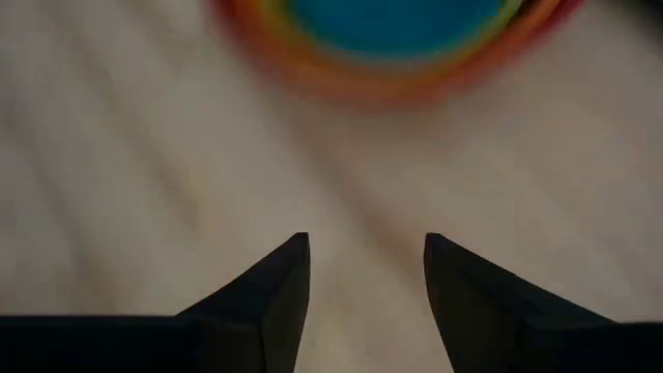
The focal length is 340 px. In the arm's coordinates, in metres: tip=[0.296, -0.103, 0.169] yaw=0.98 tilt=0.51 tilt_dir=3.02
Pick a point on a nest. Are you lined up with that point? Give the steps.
Nest: pixel (388, 29)
Going straight down, the gripper lands at: (399, 228)
Gap right in the picture ~ 0.000 m
Gap up in the picture ~ 0.142 m
Picture right, in the arm's axes = (cos(yaw), sin(yaw)) = (cos(0.98), sin(0.98)) = (0.557, 0.830)
Picture up, in the arm's axes = (-sin(yaw), cos(yaw)) = (-0.830, 0.557)
Move = gap right * picture right + gap up * picture up = 0.000 * (0.557, 0.830) + 0.142 * (-0.830, 0.557) = (-0.118, 0.079) m
Goal = tip + move = (0.296, -0.103) + (-0.118, 0.079) = (0.178, -0.024) m
Length of the move = sqrt((-0.118)**2 + 0.079**2) = 0.142 m
Lined up (within 0.02 m)? 0.142 >= 0.02, so no
